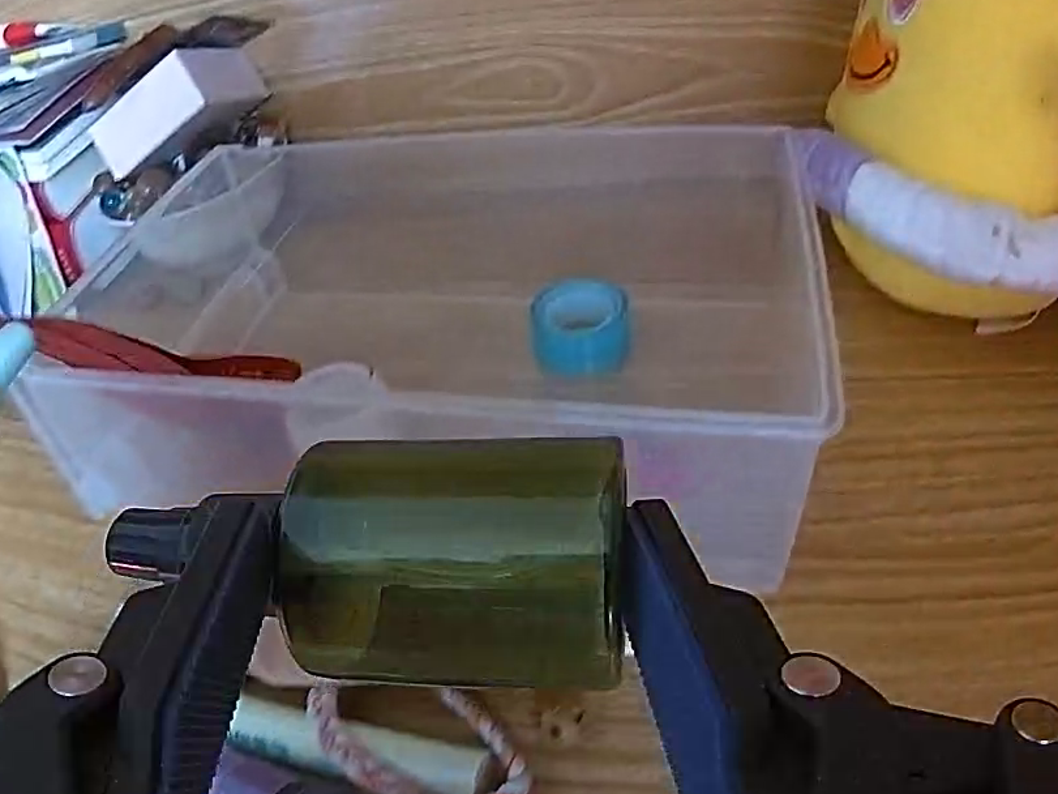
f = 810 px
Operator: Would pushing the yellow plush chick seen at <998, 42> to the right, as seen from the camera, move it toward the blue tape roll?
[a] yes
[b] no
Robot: [b] no
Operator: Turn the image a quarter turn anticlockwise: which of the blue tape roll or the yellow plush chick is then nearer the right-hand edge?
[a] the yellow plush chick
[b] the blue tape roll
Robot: [b] the blue tape roll
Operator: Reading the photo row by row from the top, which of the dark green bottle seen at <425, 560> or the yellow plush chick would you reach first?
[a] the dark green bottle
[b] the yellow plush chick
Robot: [b] the yellow plush chick
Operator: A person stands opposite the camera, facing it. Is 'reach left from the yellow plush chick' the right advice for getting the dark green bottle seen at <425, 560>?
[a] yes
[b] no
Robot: [b] no
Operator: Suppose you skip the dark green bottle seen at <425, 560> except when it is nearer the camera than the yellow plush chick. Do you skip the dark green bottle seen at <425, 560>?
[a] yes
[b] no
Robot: [b] no
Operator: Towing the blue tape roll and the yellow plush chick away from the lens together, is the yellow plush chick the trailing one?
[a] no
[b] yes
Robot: [b] yes
